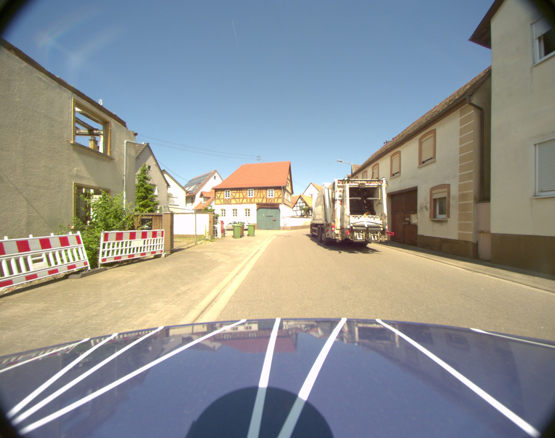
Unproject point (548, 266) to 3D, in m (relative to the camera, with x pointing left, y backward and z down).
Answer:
(-7.20, -5.21, 1.21)

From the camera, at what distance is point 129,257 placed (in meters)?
6.66

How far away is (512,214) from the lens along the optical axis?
5940 mm

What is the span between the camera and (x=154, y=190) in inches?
778

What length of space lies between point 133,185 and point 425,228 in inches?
544

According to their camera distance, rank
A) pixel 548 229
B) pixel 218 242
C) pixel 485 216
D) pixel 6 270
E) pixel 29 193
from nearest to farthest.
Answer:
pixel 6 270, pixel 29 193, pixel 548 229, pixel 485 216, pixel 218 242

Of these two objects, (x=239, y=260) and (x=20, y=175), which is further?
(x=239, y=260)

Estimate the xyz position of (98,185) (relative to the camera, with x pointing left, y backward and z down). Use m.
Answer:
(6.27, -6.77, -1.23)

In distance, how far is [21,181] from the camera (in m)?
4.69

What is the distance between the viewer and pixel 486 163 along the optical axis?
7378 mm

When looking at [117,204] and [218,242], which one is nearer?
[117,204]

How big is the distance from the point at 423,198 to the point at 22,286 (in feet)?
46.0

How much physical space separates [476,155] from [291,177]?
27205 millimetres

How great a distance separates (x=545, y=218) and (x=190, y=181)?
54615mm

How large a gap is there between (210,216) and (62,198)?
874 centimetres

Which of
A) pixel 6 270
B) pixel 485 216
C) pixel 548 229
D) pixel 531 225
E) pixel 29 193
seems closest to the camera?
pixel 6 270

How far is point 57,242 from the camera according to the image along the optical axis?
5109 millimetres

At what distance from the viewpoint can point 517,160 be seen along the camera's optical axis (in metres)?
5.82

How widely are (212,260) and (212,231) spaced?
6831 millimetres

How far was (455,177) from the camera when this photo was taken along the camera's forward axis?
26.1ft

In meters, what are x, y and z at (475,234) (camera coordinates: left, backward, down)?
(-7.27, -7.20, 0.50)

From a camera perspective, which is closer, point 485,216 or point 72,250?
point 72,250

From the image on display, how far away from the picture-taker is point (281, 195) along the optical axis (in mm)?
28574
